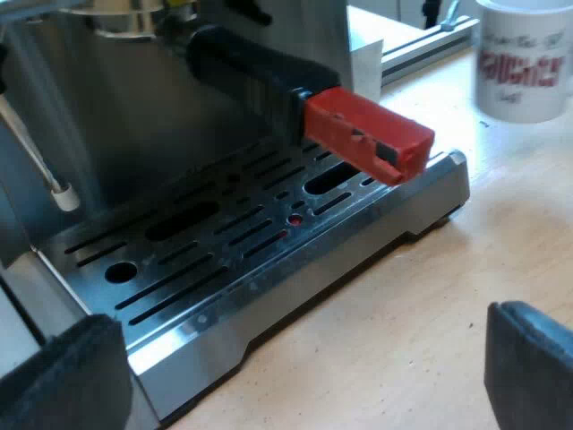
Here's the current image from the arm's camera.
Input: Let me know whether the thin metal steam wand at x=36, y=151 is farther from the camera than 60 centimeters. True or false?
Output: False.
Input: Camera-wise, the point at x=38, y=178 or the point at x=356, y=274, which is closer?
Output: point at x=38, y=178
Input: Find the distance between the point at x=514, y=326 and the camera. In centimeters, please. Digits only.
Output: 10.3
